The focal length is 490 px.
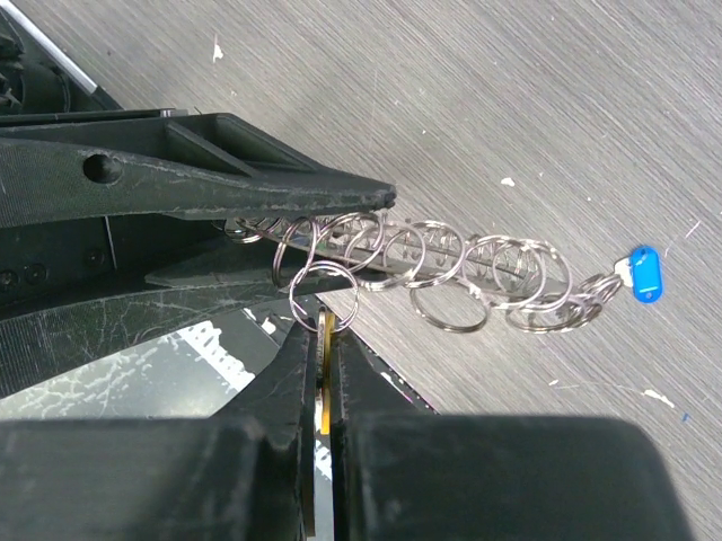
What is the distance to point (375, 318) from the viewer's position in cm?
45.7

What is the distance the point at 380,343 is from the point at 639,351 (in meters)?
0.226

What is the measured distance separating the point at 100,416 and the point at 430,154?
43.3cm

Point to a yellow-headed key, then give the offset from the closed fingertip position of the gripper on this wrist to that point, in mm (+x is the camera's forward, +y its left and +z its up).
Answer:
(326, 338), offset (-23, -2, 2)

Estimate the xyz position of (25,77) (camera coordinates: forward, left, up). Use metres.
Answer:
(0.390, 0.280, 0.161)

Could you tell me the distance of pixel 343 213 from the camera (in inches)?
5.61

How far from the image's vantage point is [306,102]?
16.95 inches

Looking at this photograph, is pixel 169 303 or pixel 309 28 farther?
pixel 309 28

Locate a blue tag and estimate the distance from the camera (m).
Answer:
(644, 274), 0.421 m

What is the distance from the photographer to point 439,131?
0.423 meters

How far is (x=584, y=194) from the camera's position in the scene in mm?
418

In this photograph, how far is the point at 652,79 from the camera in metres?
0.398

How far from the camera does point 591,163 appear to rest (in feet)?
1.357

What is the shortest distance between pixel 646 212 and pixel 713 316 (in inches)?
4.17

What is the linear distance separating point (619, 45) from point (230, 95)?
0.326 m

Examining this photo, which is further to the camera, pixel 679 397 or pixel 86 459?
pixel 679 397

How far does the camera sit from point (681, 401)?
438 millimetres

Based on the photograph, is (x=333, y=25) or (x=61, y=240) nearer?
(x=61, y=240)

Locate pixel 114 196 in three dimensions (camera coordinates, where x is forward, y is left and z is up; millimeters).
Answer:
(126, 66, 20)

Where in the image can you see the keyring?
(428, 265)
